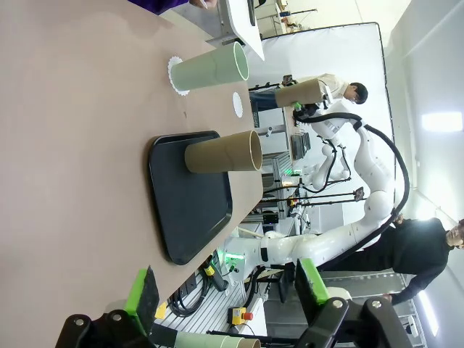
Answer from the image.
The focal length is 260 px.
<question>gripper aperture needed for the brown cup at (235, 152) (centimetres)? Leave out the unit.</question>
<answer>7.1</answer>
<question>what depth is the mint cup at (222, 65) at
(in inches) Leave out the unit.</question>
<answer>19.7</answer>
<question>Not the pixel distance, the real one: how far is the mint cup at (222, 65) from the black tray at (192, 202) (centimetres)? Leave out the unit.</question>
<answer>30.7</answer>
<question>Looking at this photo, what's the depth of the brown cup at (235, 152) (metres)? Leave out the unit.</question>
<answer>0.519</answer>
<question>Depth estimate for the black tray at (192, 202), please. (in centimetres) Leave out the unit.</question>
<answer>59.4</answer>
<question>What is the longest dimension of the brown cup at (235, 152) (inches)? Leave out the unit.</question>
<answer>6.7</answer>
